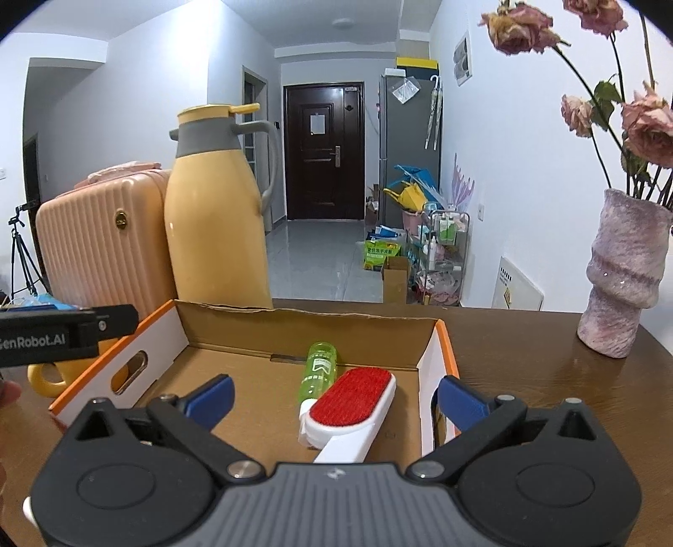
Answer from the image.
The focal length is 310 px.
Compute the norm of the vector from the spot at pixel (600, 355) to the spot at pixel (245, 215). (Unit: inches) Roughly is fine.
Straight line: 22 in.
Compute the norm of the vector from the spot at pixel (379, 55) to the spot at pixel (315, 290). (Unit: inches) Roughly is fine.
Straight line: 135 in.
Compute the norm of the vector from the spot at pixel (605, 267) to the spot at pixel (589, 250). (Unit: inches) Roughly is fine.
Straight line: 18 in.
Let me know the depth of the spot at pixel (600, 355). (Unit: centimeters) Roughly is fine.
I'd say 34 cm.
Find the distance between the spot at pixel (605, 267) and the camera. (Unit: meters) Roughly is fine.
About 0.32 m.
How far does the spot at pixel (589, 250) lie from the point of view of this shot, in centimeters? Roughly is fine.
Roughly 64 cm.
